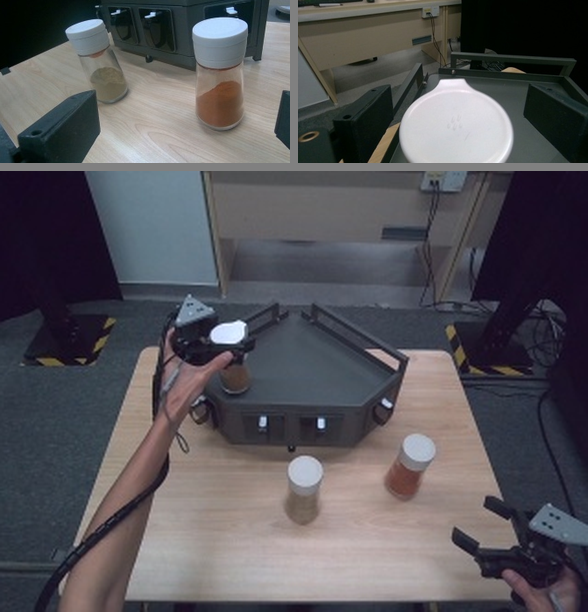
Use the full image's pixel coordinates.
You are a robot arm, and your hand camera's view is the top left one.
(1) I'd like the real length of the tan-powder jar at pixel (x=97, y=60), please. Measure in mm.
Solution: 144mm
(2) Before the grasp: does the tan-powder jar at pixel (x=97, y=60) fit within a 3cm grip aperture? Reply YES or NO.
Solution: NO
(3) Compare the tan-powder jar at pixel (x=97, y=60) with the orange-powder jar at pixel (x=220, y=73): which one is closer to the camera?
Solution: the orange-powder jar
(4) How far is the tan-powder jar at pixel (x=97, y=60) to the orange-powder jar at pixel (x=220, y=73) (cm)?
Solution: 19.8cm
